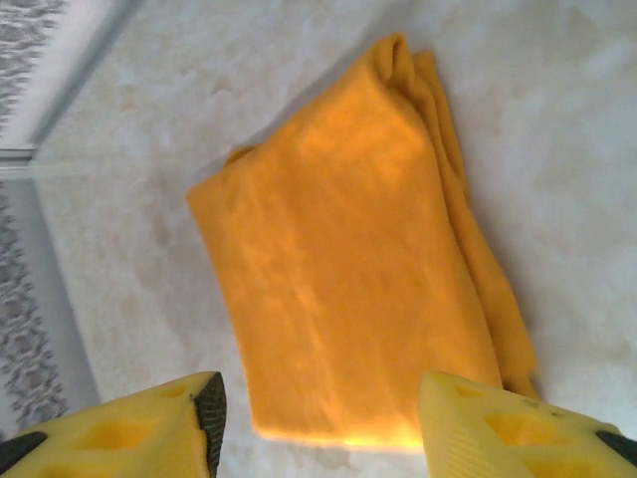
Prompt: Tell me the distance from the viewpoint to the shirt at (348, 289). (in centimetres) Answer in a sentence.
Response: That's 22.8 cm.

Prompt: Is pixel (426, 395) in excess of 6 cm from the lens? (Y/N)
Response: Y.

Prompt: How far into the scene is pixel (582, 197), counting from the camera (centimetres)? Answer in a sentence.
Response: I'd estimate 17.6 cm.

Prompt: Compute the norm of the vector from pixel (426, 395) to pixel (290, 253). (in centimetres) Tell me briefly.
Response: Approximately 17.9 cm.

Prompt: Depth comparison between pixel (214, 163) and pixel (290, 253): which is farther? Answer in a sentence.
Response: My answer is pixel (214, 163).

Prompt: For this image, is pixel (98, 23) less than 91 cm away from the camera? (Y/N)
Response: Y.

